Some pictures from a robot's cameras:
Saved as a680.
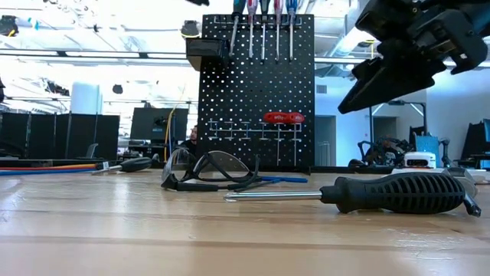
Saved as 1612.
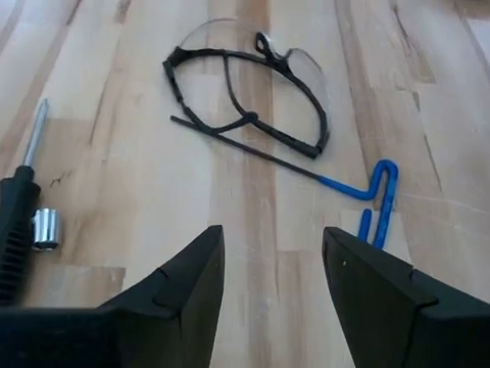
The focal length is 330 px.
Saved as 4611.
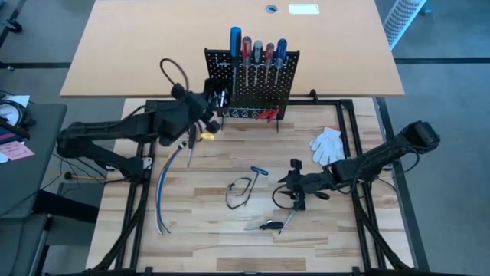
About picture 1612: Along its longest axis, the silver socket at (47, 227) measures 2.4 cm.
